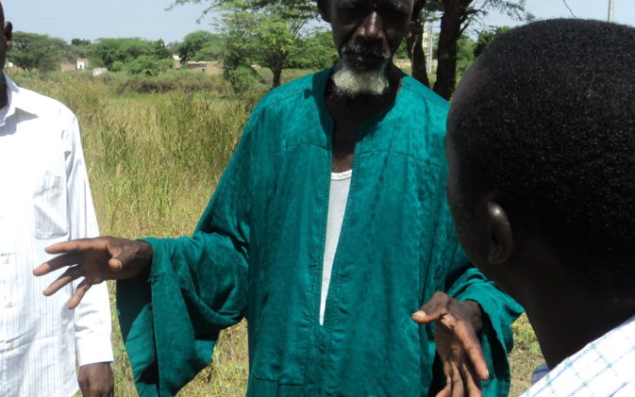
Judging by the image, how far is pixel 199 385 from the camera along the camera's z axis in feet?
12.5

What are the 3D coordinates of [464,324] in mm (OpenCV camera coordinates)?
(294, 253, 1500)

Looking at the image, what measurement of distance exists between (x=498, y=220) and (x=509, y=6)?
12581mm

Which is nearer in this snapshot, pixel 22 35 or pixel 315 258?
pixel 315 258

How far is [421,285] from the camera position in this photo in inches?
72.4

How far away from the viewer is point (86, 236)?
2408 millimetres

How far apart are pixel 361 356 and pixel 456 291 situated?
285mm

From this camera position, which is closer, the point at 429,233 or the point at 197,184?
the point at 429,233

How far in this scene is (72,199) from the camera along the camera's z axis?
2302mm

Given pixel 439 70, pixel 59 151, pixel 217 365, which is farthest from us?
pixel 439 70

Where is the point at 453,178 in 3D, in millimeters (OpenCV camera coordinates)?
(197, -29, 1078)

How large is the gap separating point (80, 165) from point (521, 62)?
5.66ft

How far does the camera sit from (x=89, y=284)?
1651mm

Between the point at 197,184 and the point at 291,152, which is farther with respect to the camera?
the point at 197,184

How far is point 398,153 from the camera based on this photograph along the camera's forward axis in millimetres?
1875

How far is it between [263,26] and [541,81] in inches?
991

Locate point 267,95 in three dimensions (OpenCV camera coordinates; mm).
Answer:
(-149, -305, 2138)

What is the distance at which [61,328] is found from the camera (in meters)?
2.21

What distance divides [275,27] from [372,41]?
23.7 m

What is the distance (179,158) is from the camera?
7003mm

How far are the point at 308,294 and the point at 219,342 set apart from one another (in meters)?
2.49

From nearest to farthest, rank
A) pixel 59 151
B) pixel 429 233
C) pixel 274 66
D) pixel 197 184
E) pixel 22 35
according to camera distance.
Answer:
1. pixel 429 233
2. pixel 59 151
3. pixel 197 184
4. pixel 274 66
5. pixel 22 35

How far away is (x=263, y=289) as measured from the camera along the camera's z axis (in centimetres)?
192
